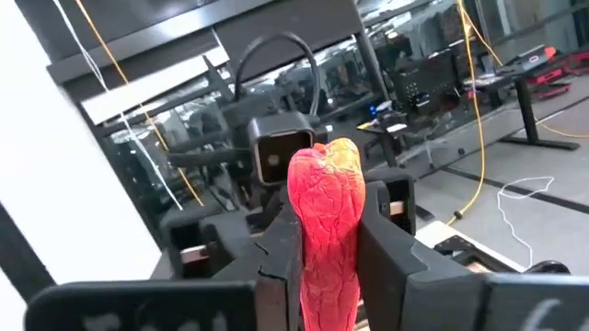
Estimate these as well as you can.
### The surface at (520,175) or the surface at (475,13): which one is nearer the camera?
The surface at (520,175).

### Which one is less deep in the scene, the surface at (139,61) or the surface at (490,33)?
The surface at (139,61).

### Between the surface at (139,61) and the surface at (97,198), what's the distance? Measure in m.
1.52 m.

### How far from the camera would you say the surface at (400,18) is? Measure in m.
3.54 m.

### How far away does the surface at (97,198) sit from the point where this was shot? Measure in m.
3.08 m.

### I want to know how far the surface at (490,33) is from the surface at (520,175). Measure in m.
2.31 m.

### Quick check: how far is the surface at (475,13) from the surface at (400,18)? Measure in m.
0.99 m.

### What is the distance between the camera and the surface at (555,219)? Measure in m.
1.77 m.

